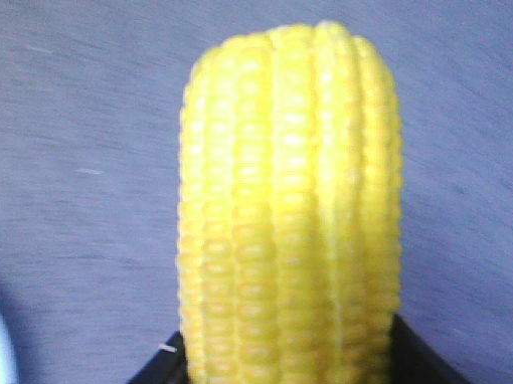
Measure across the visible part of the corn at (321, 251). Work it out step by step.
Physical size ~ 4.7 cm
Endpoints: (177, 250), (400, 253)
Apparent size = sqrt((400 - 177)**2 + (253 - 250)**2) = 223 px
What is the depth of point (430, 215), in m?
0.310
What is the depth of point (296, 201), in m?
0.094
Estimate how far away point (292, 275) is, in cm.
9.3
